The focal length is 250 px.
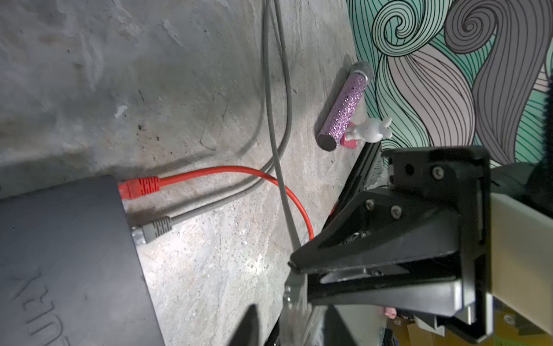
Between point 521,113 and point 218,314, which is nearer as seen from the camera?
point 218,314

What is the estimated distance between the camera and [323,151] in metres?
0.431

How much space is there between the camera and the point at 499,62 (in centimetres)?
50.5

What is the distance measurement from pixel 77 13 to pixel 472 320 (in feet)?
0.963

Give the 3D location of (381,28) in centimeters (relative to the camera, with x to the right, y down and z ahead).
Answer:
(25.4, -32.5, 58.2)

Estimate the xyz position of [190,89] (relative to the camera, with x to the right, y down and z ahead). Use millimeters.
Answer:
(-77, -70, 229)

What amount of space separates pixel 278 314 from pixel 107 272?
0.232 meters

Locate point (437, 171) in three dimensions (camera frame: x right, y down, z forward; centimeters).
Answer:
(8.5, -0.1, 12.5)

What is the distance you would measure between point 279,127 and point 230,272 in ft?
0.579

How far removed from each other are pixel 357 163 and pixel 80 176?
521mm

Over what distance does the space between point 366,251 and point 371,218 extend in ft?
0.142

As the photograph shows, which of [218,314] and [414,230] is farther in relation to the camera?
[218,314]

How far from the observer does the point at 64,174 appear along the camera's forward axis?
16.0cm

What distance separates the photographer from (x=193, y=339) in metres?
0.228

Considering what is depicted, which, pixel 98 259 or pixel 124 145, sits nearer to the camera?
pixel 98 259

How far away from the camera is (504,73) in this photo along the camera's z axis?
0.509m

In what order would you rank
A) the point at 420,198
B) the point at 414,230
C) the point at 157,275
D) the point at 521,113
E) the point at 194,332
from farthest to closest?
the point at 521,113 → the point at 194,332 → the point at 157,275 → the point at 420,198 → the point at 414,230

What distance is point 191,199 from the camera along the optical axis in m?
0.229

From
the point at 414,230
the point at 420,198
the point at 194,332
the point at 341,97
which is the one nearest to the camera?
the point at 414,230

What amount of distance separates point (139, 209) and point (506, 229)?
0.754 ft

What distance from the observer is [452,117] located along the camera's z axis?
23.73 inches

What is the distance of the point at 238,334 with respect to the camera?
78mm

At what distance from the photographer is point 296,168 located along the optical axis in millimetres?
365
